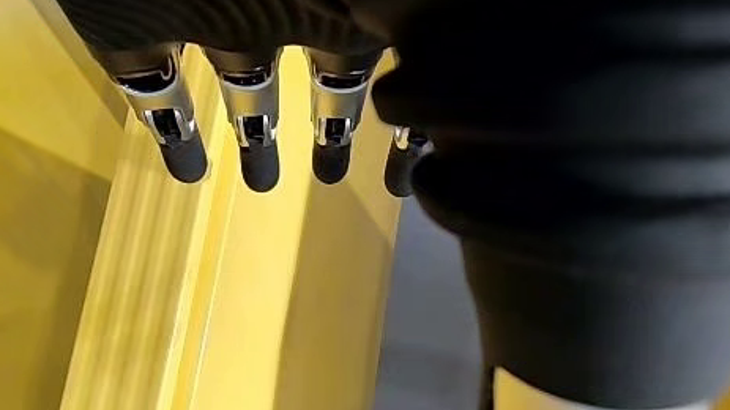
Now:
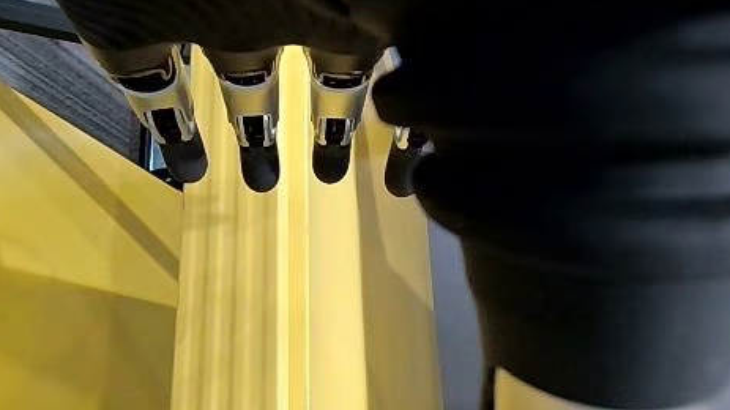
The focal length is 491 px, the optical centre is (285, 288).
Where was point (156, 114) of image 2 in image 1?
on the gripper
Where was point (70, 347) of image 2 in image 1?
[37, 217]
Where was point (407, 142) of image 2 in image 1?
on the gripper
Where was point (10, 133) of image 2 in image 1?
out of view
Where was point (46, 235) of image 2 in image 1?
[28, 100]
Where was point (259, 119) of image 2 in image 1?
on the gripper
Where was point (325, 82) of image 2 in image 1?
on the gripper
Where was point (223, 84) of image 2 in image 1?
on the gripper
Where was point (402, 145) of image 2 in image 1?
on the gripper
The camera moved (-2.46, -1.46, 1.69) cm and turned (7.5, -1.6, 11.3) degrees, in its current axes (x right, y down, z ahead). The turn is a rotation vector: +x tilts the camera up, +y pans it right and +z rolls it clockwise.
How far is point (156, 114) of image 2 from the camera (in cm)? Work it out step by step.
Same point in image 1: it moves with the camera, so can't triangulate
Depth by eye ~ 12.4 cm
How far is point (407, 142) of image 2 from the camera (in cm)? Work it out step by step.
Same point in image 1: it moves with the camera, so can't triangulate
Depth by eye ~ 13.1 cm
